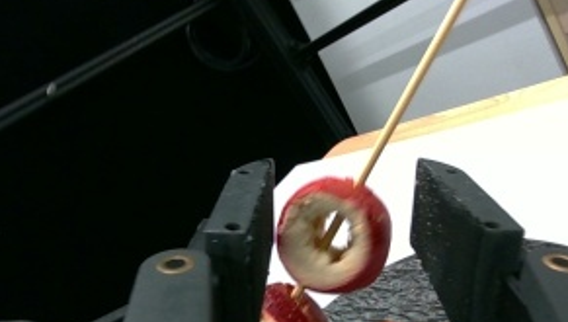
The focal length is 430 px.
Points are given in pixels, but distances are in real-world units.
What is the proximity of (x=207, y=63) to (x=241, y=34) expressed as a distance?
176 mm

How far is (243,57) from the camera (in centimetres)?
155.0

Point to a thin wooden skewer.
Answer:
[426, 61]

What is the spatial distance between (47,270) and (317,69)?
1.138m

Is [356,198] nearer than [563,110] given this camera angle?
Yes

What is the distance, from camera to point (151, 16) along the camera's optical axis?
4.561 ft

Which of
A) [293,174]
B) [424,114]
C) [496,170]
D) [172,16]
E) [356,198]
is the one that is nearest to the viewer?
[356,198]

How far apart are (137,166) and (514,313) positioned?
1.334 metres

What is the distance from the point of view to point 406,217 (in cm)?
34.5

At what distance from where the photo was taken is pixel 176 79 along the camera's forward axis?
4.627 ft

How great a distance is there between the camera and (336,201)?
100 millimetres

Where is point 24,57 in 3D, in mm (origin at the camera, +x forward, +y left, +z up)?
(1167, 683, 273)

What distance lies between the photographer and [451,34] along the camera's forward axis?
4.760ft

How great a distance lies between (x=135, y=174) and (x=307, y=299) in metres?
1.280

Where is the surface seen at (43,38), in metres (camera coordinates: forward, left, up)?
(1.201, 0.650, 0.334)

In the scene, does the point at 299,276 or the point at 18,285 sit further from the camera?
the point at 18,285

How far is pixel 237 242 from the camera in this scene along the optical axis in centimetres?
7.3

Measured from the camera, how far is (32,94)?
44.62 inches
